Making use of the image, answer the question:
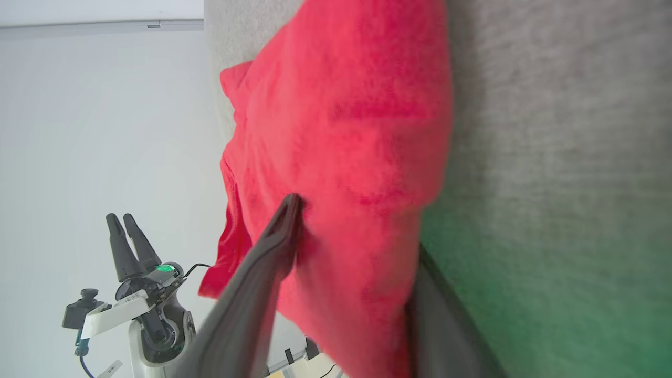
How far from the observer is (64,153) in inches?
26.49

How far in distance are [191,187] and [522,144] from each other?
3.006ft

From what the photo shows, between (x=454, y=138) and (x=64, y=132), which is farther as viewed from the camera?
(x=64, y=132)

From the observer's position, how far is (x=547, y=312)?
2.69 inches

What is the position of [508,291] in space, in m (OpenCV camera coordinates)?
(0.053, 0.032, 0.077)

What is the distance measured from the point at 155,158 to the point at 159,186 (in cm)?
8.8

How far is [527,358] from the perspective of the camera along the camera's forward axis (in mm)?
78

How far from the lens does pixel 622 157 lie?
0.046 meters

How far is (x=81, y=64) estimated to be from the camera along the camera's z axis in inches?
26.55

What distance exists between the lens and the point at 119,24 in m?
0.706

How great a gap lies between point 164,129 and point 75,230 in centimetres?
36.6

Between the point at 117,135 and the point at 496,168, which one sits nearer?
the point at 496,168

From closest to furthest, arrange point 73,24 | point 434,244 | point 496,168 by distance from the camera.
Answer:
point 496,168 → point 434,244 → point 73,24

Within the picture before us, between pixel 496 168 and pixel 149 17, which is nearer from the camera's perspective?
pixel 496 168

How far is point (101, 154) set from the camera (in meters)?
0.717

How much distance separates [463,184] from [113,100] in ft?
3.179

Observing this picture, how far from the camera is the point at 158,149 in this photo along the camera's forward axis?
781mm

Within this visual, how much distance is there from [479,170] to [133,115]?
951 mm

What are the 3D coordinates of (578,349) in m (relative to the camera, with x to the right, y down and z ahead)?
(0.064, 0.043, 0.064)

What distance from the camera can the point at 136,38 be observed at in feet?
2.397

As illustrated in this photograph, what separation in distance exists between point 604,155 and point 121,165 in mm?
974

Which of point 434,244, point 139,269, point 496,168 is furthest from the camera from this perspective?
point 139,269

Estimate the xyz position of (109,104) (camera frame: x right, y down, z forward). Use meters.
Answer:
(-0.650, -0.237, 0.716)
